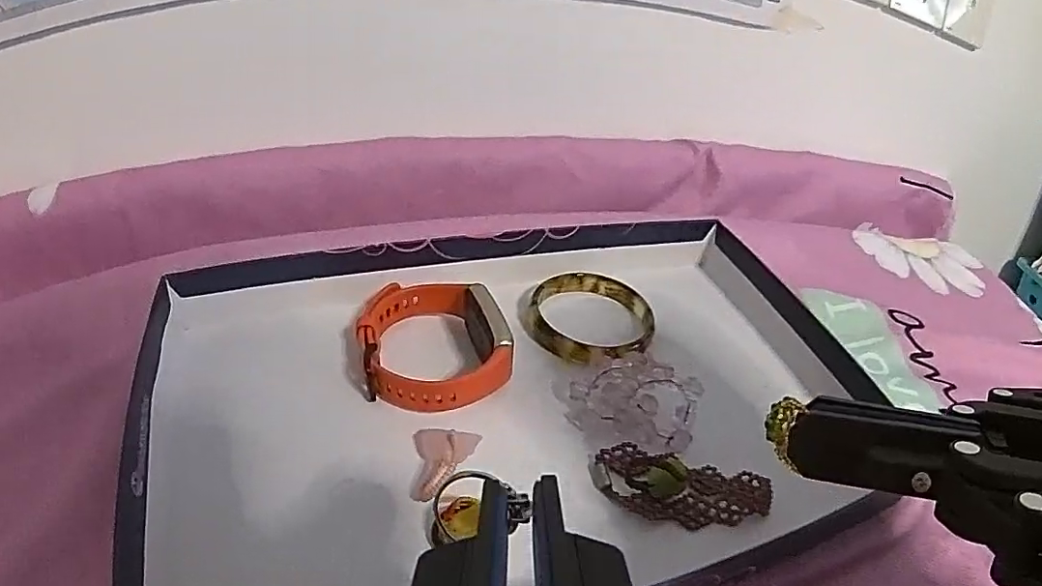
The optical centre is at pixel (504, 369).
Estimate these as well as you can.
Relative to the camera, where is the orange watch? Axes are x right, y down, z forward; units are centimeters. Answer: (-1.0, -0.4, 24.2)
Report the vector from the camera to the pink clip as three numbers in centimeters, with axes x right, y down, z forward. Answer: (-2.7, 3.8, 21.7)
